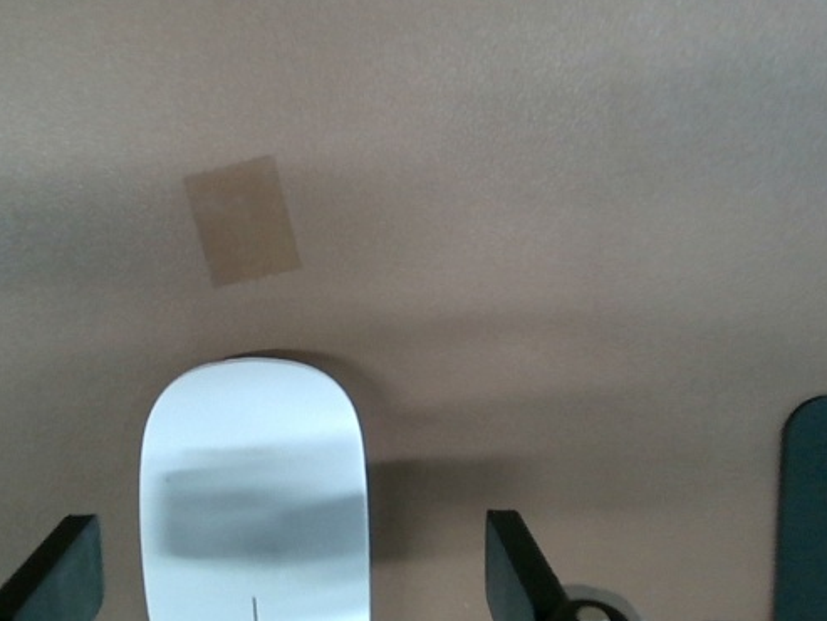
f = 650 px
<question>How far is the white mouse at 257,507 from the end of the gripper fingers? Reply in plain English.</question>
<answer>The distance separating the white mouse at 257,507 from the fingertips is 1.1 centimetres.</answer>
